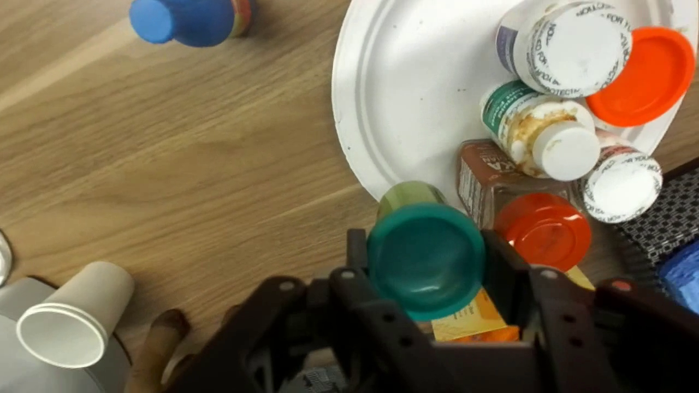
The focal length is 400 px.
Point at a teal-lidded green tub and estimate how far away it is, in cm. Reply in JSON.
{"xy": [428, 284], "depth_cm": 16.9}
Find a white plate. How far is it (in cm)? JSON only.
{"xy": [415, 65], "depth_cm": 26.1}
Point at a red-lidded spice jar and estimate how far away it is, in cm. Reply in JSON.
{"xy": [532, 218], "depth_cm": 19.1}
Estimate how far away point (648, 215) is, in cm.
27.2
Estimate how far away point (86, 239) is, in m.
0.332
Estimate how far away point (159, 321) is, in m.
0.355
